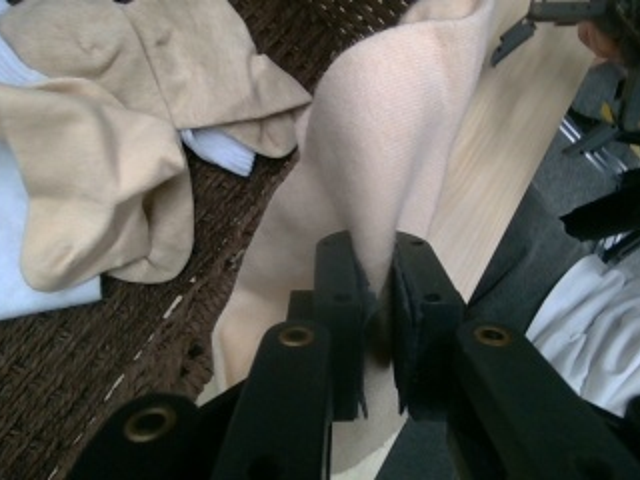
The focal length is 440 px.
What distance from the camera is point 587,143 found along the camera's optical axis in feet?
1.033

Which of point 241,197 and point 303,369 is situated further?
point 241,197

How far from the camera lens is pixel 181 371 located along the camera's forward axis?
259 millimetres

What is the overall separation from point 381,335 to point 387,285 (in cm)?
1.1

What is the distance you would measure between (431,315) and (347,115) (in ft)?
0.144

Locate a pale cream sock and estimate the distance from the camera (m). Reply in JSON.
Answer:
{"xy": [375, 151], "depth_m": 0.091}

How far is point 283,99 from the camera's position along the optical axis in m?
0.270

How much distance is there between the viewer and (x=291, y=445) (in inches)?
1.99

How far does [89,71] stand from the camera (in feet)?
0.761

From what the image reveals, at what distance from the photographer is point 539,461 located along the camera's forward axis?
0.047m

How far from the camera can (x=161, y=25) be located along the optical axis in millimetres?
252

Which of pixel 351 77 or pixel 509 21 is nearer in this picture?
pixel 351 77

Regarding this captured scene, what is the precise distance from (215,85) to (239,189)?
64mm

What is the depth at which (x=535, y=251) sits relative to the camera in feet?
1.482

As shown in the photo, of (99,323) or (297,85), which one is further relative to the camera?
(297,85)

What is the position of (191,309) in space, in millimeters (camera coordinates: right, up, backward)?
(-78, -42, -265)

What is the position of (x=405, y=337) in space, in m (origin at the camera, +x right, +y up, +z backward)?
(0.016, -0.018, -0.081)

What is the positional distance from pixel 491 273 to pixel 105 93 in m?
0.386
